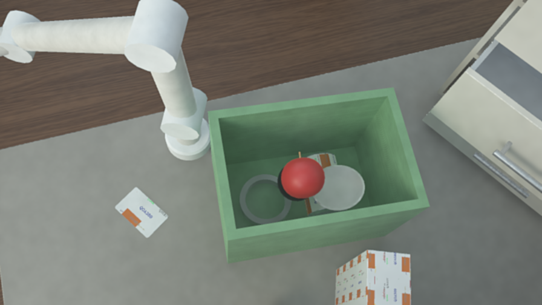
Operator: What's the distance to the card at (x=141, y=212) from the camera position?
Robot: approximately 89.5 cm
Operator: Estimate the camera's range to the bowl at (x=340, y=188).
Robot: approximately 85.3 cm
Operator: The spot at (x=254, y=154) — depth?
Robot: approximately 91.1 cm
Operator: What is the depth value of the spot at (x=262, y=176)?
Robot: approximately 91.2 cm
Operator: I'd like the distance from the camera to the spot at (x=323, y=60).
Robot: approximately 198.1 cm
